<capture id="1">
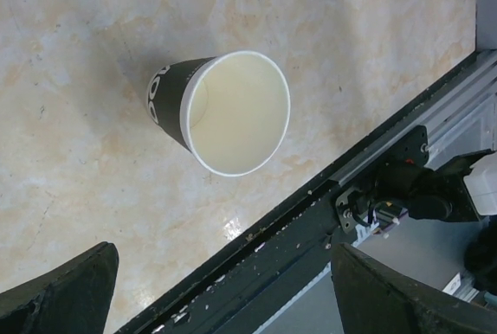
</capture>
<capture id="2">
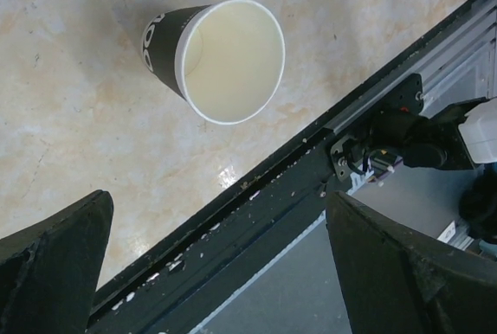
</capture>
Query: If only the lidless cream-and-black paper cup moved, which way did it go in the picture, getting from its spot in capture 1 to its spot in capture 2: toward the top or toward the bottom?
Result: toward the top
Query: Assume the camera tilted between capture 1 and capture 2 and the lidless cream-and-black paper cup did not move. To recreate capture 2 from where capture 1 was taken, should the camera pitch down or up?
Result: down
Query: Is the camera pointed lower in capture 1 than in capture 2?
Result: no
